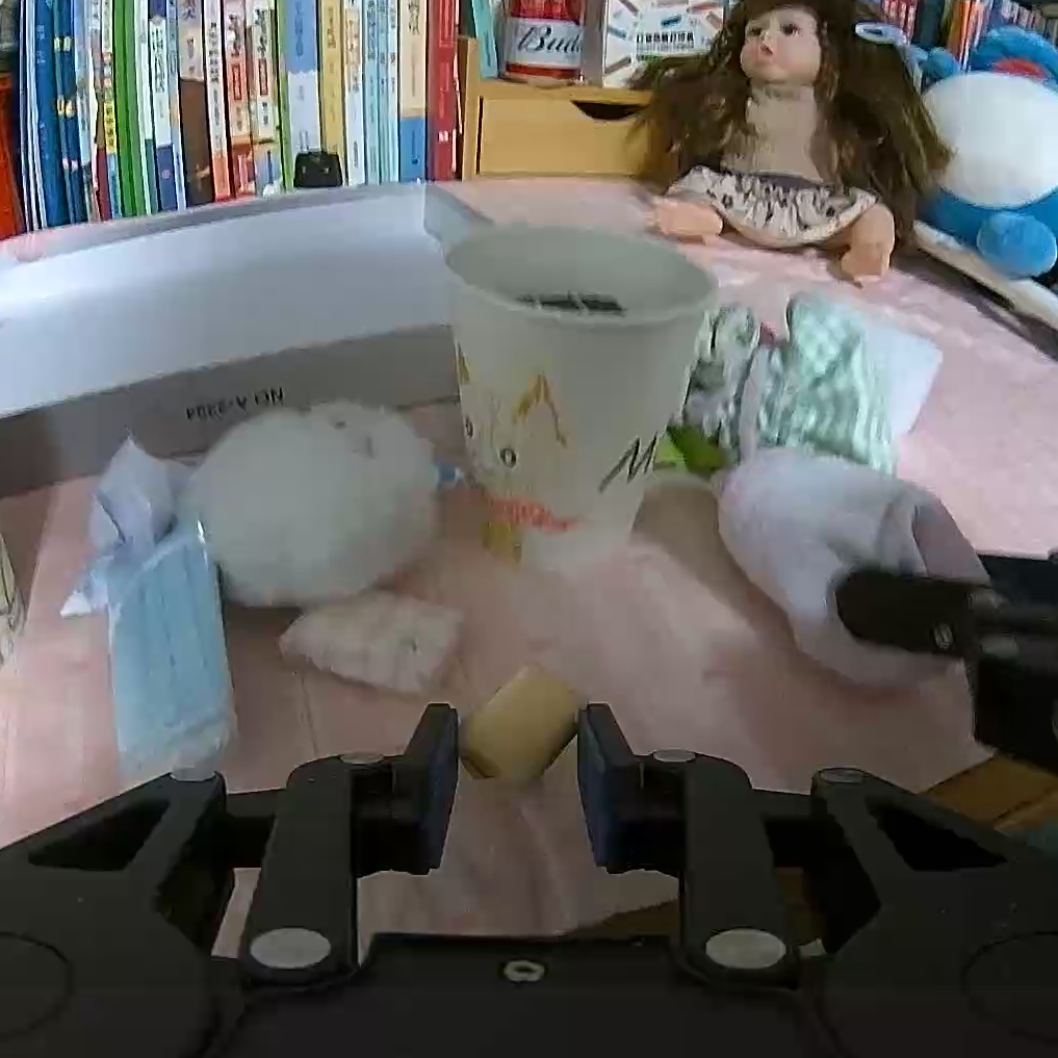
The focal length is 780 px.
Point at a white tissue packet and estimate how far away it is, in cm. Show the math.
Location: (376, 640)
Edges: (298, 618), (452, 658)
Span in pixels = √((452 − 298)² + (658 − 618)²) = 159 px
True span ≈ 4.2 cm
Depth = focal length × true span / span in pixels = 780 × 4.2 / 159 = 20.6 cm
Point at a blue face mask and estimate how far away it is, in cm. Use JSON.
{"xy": [168, 640], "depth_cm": 18.2}
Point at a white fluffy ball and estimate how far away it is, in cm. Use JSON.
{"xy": [308, 515], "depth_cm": 19.6}
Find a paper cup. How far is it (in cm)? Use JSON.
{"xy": [574, 389], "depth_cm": 19.6}
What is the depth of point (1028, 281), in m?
0.436
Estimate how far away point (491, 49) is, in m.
0.581
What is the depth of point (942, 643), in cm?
15.6
